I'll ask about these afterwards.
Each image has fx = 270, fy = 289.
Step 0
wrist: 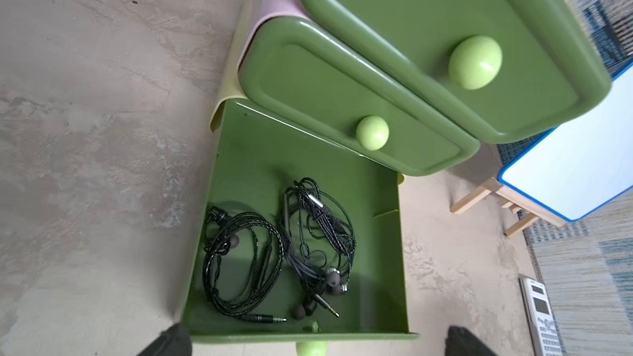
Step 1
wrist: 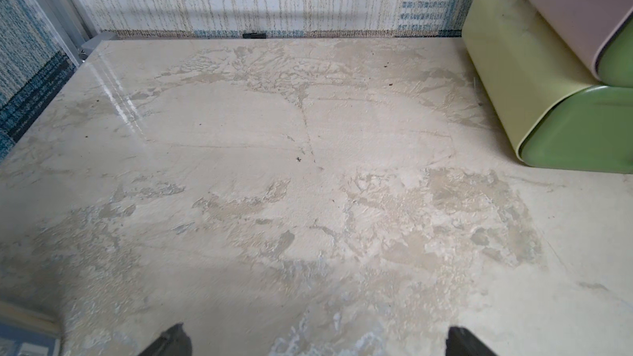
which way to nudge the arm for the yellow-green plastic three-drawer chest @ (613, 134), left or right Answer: Pretty sure it's right.
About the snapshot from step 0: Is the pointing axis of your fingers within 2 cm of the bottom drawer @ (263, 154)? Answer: No
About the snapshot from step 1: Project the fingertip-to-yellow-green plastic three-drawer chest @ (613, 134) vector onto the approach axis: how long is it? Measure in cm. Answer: Something like 12.3 cm.
